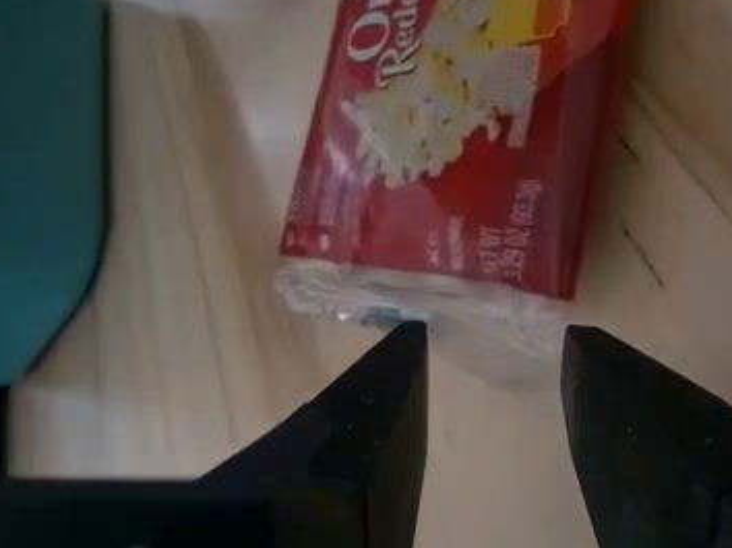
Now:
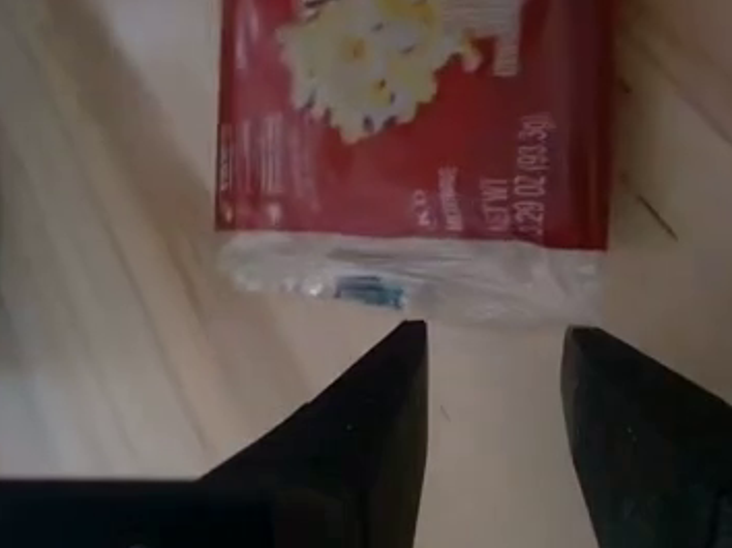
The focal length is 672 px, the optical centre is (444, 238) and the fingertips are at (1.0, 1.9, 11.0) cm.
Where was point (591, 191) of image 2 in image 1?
[569, 244]
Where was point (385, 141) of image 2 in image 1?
[416, 190]
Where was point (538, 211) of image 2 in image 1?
[519, 259]
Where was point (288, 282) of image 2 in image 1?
[327, 306]
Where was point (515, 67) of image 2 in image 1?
[523, 140]
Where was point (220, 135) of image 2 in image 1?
[298, 177]
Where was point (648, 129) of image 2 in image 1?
[650, 194]
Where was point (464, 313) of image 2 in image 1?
[462, 347]
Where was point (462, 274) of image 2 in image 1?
[461, 311]
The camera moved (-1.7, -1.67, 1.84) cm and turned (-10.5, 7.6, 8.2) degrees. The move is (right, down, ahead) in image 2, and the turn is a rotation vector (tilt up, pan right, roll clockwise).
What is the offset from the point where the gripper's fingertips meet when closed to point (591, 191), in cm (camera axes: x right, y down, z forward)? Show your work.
In image 1: (569, 244)
Lens distortion: small
With the camera's turn undone = (569, 244) rotated by (10.5, -7.6, -8.2) degrees = (471, 109)
Shift in x = 471 − 591 = -120 px
Pixels from centre = 471 − 444 = 27 px
Depth = (focal length × move right − pixels from centre × move ahead) / shift = (672 × (-1.7) − 27 × 1.84) / (-120) = (-1142.4 − 49.68) / (-120) = -1192.08 / (-120) = 9.9 cm
Right of the camera = (x − centre x) × depth / focal length = (591 − 444) × 9.9 / 672 = 2.2 cm
Down from the camera = (y − centre y) × depth / focal length = (191 − 238) × 9.9 / 672 = -0.7 cm
Offset = (right, down, depth) − fingertips = (2.2, -0.7, 9.9) − (1.0, 1.9, 11.0) = (1.2, -2.6, -1.1) cm
If I closed now, would that point be between the fingertips? no
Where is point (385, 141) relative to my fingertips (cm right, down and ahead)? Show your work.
In image 1: (416, 190)
Lens distortion: small
With the camera's turn undone = (416, 190) rotated by (10.5, -7.6, -8.2) degrees = (307, 73)
Shift in x = 307 − 385 = -78 px
Pixels from centre = 307 − 444 = -137 px
Depth = (focal length × move right − pixels from centre × move ahead) / shift = (672 × (-1.7) − (-137) × 1.84) / (-78) = (-1142.4 − (-252.08)) / (-78) = -890.32 / (-78) = 11.4 cm
Right of the camera = (x − centre x) × depth / focal length = (385 − 444) × 11.4 / 672 = -1.0 cm
Down from the camera = (y − centre y) × depth / focal length = (141 − 238) × 11.4 / 672 = -1.6 cm
Offset = (right, down, depth) − fingertips = (-1.0, -1.6, 11.4) − (1.0, 1.9, 11.0) = (-2.0, -3.5, 0.4) cm
If I closed now, would that point be between the fingertips? no
